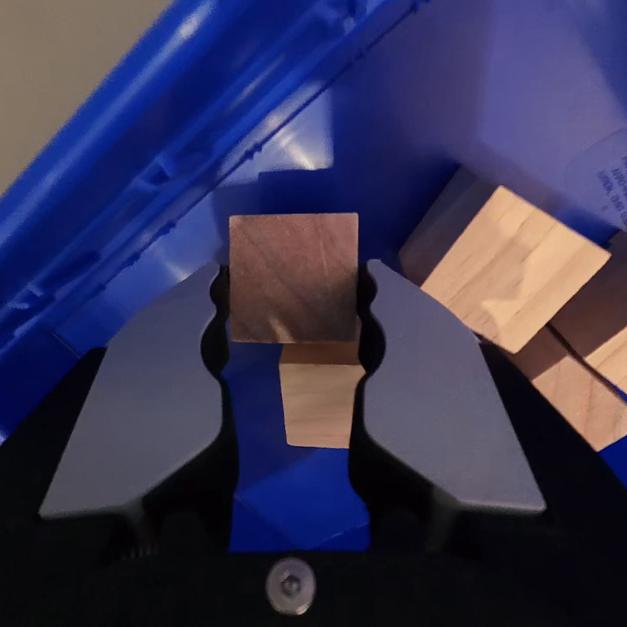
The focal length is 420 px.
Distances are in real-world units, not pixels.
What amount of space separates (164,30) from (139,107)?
0.42 inches

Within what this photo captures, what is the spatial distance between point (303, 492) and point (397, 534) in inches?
7.32

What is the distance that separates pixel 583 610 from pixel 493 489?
0.054ft

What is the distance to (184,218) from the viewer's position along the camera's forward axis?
16.3 cm

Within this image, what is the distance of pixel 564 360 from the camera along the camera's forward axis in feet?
0.446

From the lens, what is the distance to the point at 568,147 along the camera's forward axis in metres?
0.142

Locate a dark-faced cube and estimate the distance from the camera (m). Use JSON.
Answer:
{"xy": [293, 277], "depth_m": 0.129}

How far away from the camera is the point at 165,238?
0.550 feet

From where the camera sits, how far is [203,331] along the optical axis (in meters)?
0.098

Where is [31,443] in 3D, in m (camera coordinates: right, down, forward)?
(-0.048, 0.021, 0.072)

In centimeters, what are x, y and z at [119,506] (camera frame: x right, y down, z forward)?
(-2.9, 2.8, 6.3)

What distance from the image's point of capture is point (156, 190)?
101 mm

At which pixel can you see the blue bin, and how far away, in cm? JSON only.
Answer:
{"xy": [558, 31], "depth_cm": 12.6}

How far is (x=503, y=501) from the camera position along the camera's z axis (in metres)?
0.066

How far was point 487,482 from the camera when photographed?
0.225 ft
